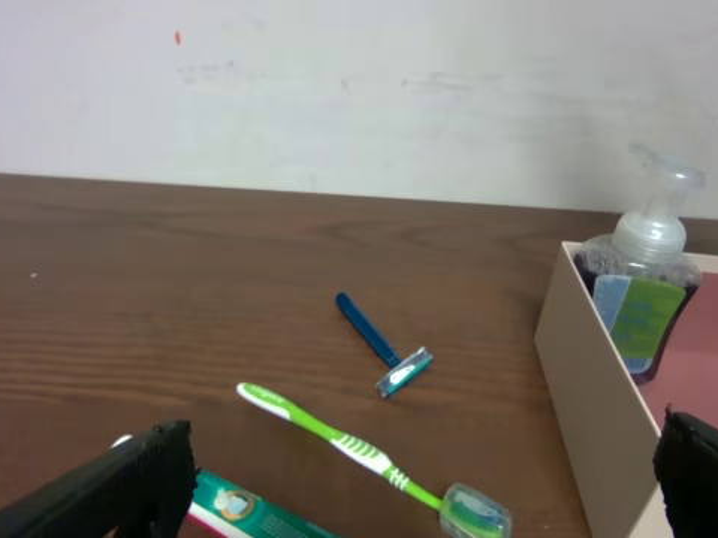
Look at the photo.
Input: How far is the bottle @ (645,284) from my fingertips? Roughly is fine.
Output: 26 centimeters
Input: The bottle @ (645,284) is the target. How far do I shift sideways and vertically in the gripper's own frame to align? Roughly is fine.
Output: 14 centimeters to the right and 7 centimeters down
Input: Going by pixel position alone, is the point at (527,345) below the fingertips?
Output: no
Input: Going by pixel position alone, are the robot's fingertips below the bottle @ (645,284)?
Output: yes
